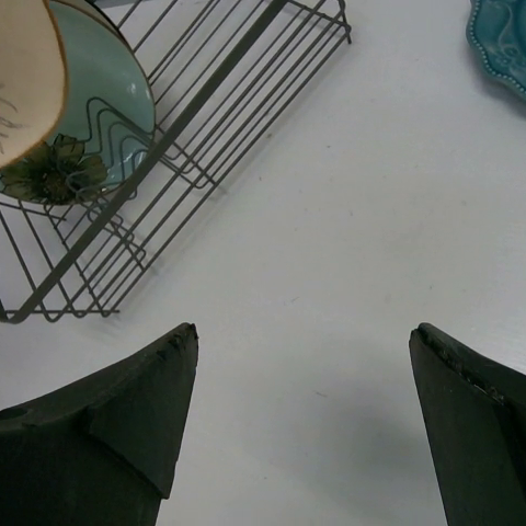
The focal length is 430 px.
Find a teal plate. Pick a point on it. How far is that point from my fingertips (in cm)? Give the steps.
Where the fingertips would meet: at (303, 333), depth ~ 14.9 cm
Teal plate: at (95, 148), depth ~ 43.6 cm
Ahead = object depth - fingertip depth = 43.6 - 14.9 = 28.7 cm
Right of the fingertips ~ -21.5 cm
Down from the fingertips ~ -14.3 cm
Distance = sqrt(ahead**2 + right**2 + down**2) = sqrt(28.7**2 + (-21.5)**2 + (-14.3)**2) = 38.6 cm
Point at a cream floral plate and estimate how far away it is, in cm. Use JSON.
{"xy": [10, 77], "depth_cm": 32.6}
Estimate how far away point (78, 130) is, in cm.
42.7
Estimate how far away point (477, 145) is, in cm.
32.8
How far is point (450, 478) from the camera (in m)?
0.109
